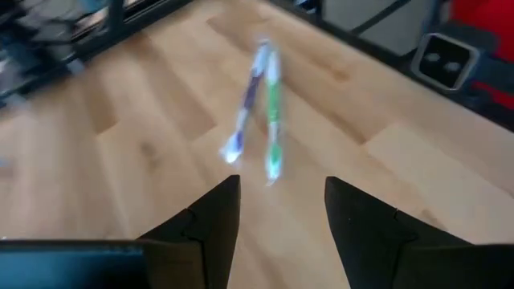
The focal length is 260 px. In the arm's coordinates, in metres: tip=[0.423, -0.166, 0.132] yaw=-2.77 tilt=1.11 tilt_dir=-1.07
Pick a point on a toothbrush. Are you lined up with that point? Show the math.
Toothbrush: at (233, 148)
Going straight down, the gripper lands at: (311, 272)
Gap right in the picture ≈ -0.056 m
Gap up in the picture ≈ 0.107 m
Picture right, in the arm's axes = (cos(yaw), sin(yaw)) = (cos(-2.77), sin(-2.77)) = (-0.932, -0.363)
Picture up, in the arm's axes = (-sin(yaw), cos(yaw)) = (0.363, -0.932)
Move = gap right × picture right + gap up × picture up = -0.056 × (-0.932, -0.363) + 0.107 × (0.363, -0.932) = (0.091, -0.079) m
Goal = tip + move = (0.423, -0.166) + (0.091, -0.079) = (0.514, -0.245) m
Distance to move = √(0.091² + (-0.079)²) = 0.121 m
Lined up (within 0.02 m)? 0.121 ≥ 0.02, so no
